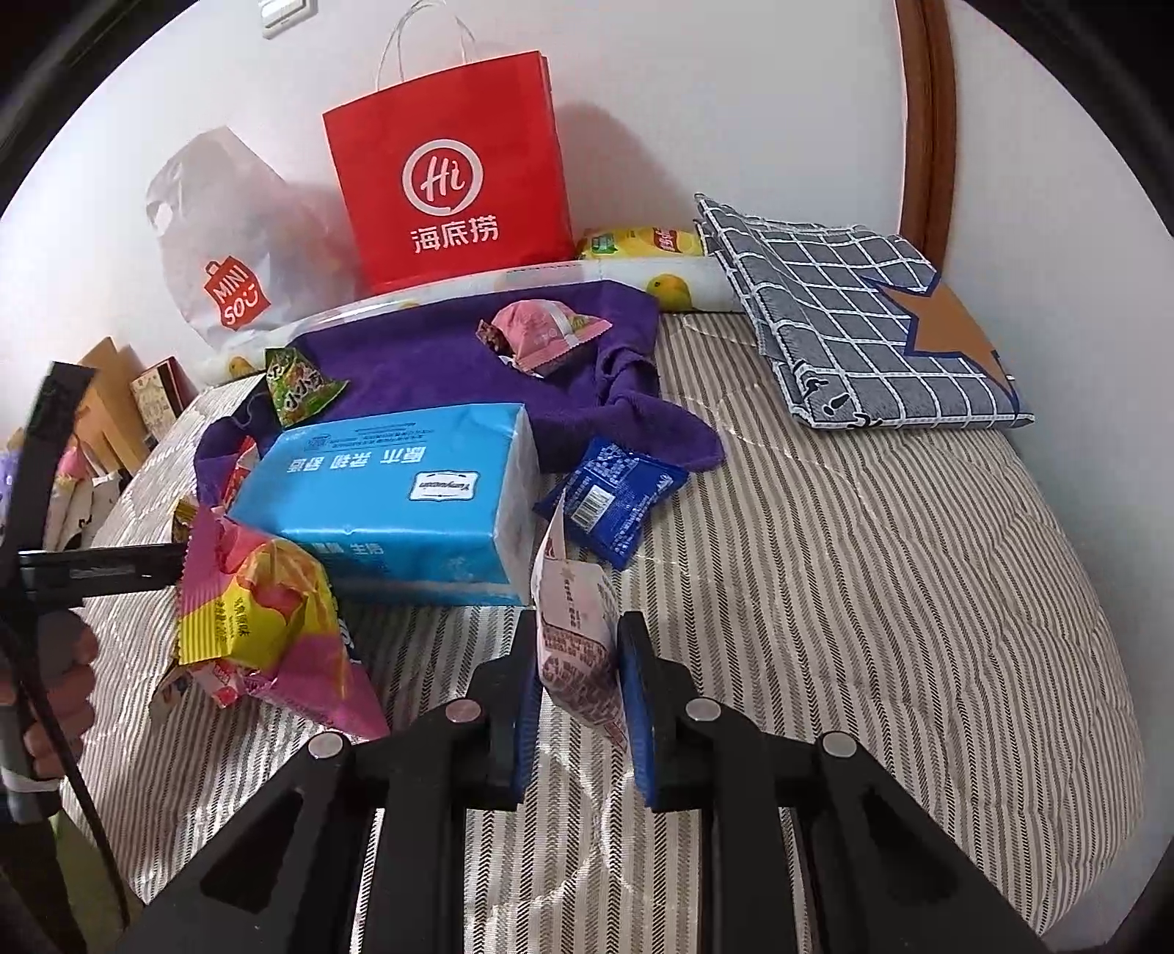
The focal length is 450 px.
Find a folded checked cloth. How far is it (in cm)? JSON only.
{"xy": [866, 316], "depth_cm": 30.6}
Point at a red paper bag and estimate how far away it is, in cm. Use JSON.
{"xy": [448, 169], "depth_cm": 33.1}
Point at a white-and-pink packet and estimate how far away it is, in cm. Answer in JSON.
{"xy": [577, 632], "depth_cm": 10.8}
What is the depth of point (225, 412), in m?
0.387
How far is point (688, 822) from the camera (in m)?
0.131
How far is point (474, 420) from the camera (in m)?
0.203
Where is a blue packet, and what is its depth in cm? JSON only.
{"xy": [617, 492], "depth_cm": 22.0}
